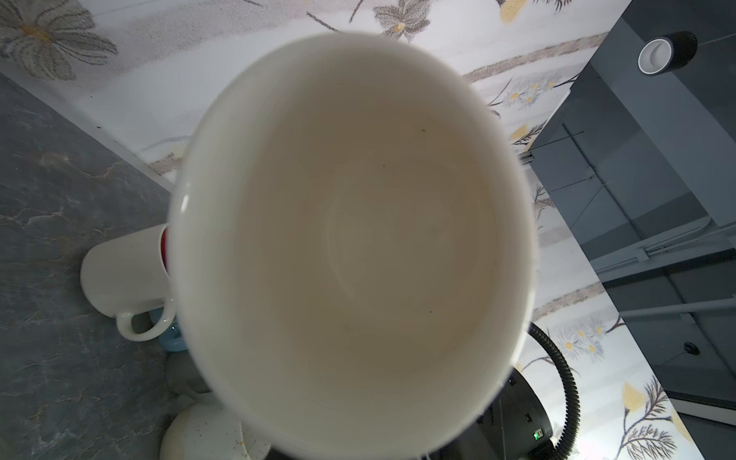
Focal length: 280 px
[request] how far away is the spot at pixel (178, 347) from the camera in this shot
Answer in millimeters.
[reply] 356
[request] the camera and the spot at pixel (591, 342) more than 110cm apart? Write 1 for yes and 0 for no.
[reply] 0
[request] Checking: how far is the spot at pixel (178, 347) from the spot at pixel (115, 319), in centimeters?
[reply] 7
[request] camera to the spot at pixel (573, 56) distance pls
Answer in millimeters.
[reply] 594
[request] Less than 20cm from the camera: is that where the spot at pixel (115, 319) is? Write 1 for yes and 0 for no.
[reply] 0
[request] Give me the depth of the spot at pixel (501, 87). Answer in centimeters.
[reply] 61
